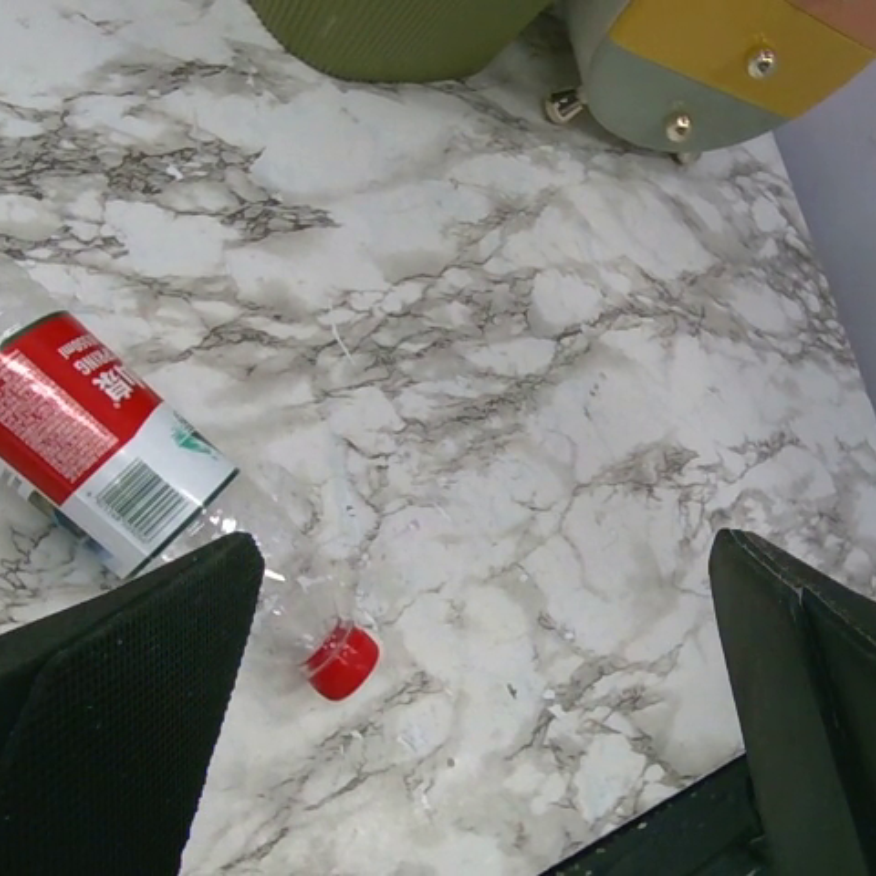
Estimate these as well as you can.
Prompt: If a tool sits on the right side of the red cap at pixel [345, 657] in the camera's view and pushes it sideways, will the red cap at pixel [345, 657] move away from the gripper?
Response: yes

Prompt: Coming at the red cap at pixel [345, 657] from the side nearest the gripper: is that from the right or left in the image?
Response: right

